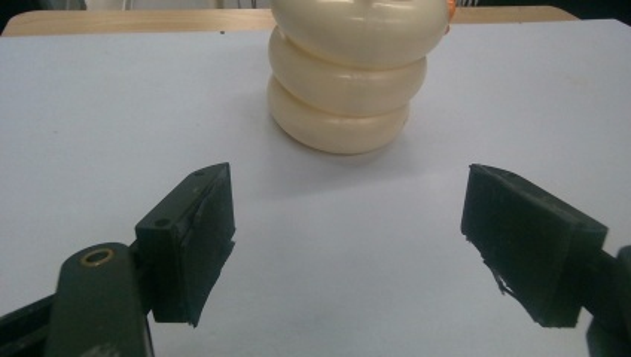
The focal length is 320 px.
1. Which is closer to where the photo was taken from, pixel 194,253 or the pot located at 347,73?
pixel 194,253
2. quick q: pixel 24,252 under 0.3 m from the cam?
Yes
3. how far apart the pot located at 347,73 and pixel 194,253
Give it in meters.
0.134
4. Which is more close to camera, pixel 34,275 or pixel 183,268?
pixel 183,268
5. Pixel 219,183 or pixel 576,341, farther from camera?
pixel 576,341
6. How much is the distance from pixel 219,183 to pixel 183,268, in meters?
0.026
